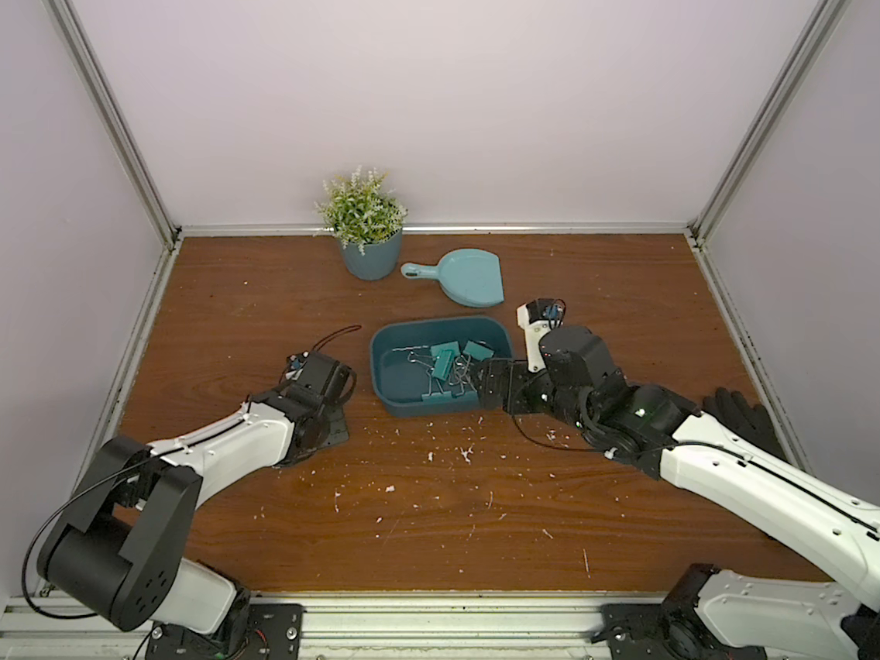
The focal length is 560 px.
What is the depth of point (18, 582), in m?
0.430
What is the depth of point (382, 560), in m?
0.815
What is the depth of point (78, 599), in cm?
44.3
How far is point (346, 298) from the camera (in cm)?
112.8
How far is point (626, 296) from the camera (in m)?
1.118
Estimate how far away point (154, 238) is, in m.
1.247
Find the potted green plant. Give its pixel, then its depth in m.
(359, 208), 1.029 m
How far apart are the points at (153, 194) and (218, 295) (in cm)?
25.9
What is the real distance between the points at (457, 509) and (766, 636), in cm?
40.7
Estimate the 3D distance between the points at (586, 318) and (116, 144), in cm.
95.3
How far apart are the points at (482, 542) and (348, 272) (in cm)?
56.9
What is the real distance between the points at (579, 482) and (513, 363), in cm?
31.5
